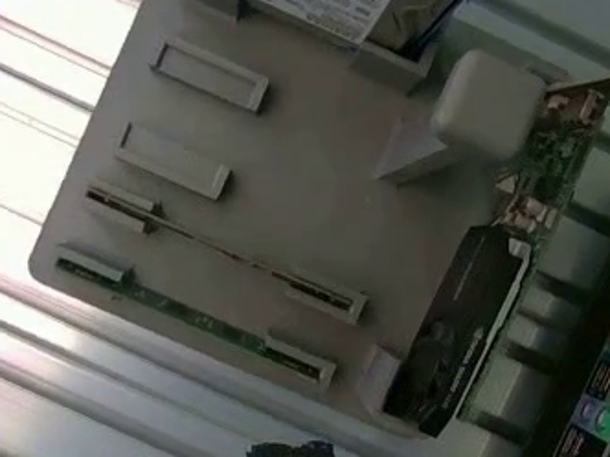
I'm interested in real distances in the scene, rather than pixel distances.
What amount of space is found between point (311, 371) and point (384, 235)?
7.8 cm

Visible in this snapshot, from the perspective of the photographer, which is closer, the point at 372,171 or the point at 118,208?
the point at 118,208

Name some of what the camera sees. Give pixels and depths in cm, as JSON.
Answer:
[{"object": "gpu", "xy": [184, 312], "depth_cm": 34.8}, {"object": "gray tray", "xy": [291, 166], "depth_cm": 36.4}, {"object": "upright dark card", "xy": [465, 320], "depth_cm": 30.4}]

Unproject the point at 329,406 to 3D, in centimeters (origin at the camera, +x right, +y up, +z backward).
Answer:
(1.2, -9.0, -36.4)

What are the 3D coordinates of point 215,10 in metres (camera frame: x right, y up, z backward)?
(-0.045, 0.109, -0.362)

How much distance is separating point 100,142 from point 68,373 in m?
0.119

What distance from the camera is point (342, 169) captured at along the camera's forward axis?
366 millimetres

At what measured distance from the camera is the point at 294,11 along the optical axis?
33.7 centimetres

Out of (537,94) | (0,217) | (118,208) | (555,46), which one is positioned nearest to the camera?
(537,94)

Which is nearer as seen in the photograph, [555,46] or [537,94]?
[537,94]

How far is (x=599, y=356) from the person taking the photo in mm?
365

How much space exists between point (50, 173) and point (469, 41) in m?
0.224

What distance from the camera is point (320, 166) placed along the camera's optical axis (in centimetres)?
36.5

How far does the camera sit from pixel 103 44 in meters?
0.366

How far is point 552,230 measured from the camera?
0.299m

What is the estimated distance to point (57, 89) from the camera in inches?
14.35

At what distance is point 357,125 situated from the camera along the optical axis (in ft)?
1.206

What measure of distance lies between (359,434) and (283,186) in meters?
0.134
